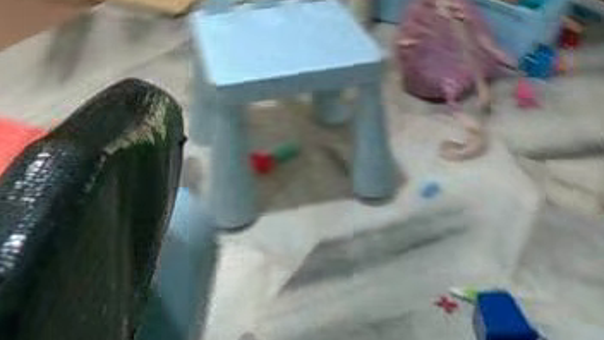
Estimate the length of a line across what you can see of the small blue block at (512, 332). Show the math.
Physical size ≈ 8.6 cm
Edge pixels: (476, 332), (536, 332)
Size in pixels = 536 - 476 = 60 px
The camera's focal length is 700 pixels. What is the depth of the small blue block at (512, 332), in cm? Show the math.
Depth = focal length × physical size / size in pixels = 700 × 8.6 / 60 = 100.3 cm
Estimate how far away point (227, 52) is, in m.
1.192
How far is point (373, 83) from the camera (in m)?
1.214
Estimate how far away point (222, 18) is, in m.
1.304
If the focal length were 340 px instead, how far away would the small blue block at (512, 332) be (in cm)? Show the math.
Depth = focal length × physical size / size in pixels = 340 × 8.6 / 60 = 48.7 cm
